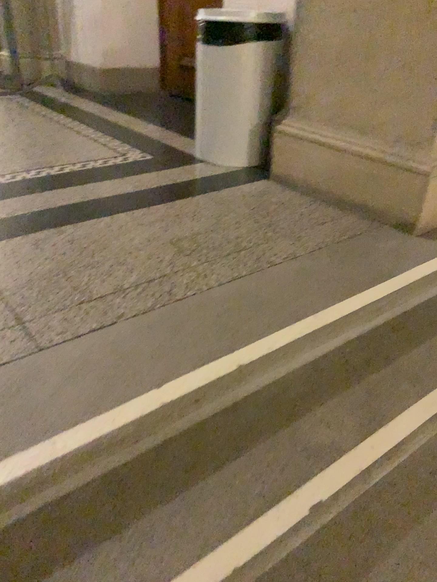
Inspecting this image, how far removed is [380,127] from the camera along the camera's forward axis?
1.88 meters

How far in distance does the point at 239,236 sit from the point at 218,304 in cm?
48

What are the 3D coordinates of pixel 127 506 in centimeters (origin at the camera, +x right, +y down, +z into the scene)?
(-19, 47, 102)

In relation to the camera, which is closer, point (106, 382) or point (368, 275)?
point (106, 382)

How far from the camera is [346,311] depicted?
1.42 m

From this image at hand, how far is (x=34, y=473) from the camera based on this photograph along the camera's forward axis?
2.97 feet

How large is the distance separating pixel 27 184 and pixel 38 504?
5.54 ft

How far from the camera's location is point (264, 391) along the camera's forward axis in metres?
1.35

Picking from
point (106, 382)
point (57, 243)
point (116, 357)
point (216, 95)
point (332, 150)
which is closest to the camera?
point (106, 382)

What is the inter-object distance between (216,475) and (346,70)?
1.63m

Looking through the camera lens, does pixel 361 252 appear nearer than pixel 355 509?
No

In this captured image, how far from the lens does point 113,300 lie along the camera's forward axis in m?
1.43

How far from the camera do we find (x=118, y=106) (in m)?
3.90

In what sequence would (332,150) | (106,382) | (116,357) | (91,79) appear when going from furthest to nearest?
1. (91,79)
2. (332,150)
3. (116,357)
4. (106,382)

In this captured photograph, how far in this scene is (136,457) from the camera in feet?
3.74

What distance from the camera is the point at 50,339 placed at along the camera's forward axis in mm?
1261

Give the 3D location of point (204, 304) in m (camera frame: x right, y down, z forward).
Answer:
(-0.04, 0.06, 1.43)

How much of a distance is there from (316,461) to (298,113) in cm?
161

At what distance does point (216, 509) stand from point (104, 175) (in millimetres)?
1835

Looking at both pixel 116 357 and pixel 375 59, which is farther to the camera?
pixel 375 59

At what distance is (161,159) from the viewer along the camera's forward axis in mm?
2703

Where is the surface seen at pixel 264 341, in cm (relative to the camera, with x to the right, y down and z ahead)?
(12, 15, 126)

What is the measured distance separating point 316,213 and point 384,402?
97cm
